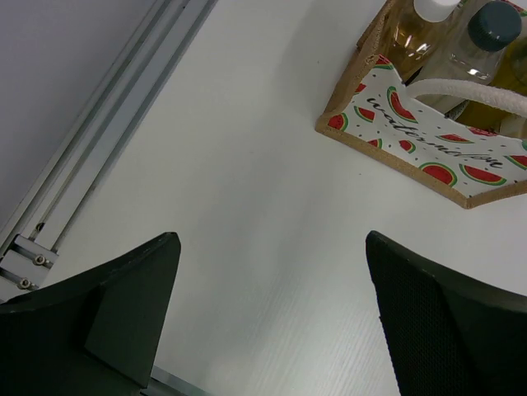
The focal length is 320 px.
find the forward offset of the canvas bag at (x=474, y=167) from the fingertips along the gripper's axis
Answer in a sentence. In the gripper's forward direction, the gap from the tips to the canvas bag measures 15.9 centimeters.
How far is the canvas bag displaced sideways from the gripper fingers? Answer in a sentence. To be in line with the canvas bag, the fingertips should slide 21.2 centimeters right.
